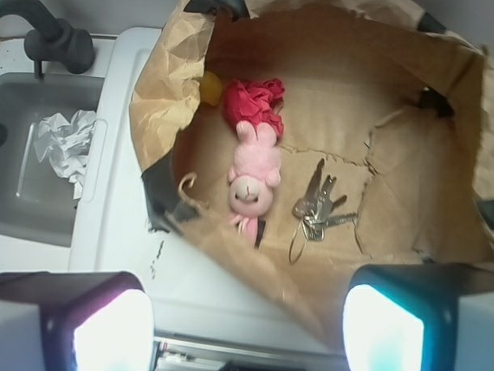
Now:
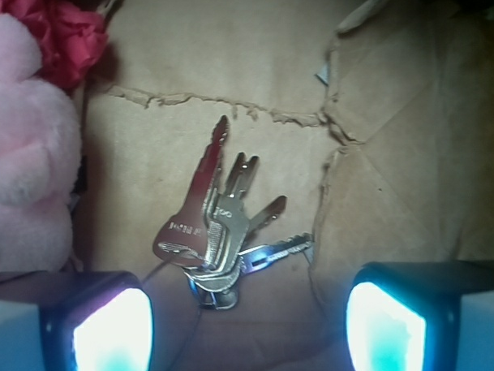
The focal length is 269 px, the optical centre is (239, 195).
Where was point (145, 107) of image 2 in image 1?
[291, 153]
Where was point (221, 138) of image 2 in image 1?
[321, 168]
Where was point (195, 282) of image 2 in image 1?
[307, 226]
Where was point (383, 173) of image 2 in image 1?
[392, 189]
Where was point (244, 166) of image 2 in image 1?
[330, 180]
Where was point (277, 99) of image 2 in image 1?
[346, 152]
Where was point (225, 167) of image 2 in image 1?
[322, 180]
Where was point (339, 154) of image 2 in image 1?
[372, 179]
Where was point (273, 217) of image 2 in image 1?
[341, 204]
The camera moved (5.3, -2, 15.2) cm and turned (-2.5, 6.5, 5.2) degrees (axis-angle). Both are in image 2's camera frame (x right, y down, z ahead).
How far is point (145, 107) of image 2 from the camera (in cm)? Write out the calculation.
Same point in image 1: (291, 153)
Lens distortion: small
With the camera's turn undone = (291, 153) rotated by (2.5, -6.5, -5.2) degrees = (256, 138)
Shift in x = 256 − 145 = 111 px
Pixels from centre = 256 − 239 = 17 px
Depth = (focal length × move right − pixels from centre × move ahead) / shift = (269 × 5.3 − 17 × 15.2) / 111 = (1425.7 − 258.4) / 111 = 1167.3 / 111 = 10.5 cm
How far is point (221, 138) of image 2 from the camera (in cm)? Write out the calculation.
Same point in image 1: (321, 168)
Lens distortion: small
With the camera's turn undone = (321, 168) rotated by (2.5, -6.5, -5.2) degrees = (286, 151)
Shift in x = 286 − 221 = 65 px
Pixels from centre = 286 − 239 = 47 px
Depth = (focal length × move right − pixels from centre × move ahead) / shift = (269 × 5.3 − 47 × 15.2) / 65 = (1425.7 − 714.4) / 65 = 711.3 / 65 = 10.9 cm
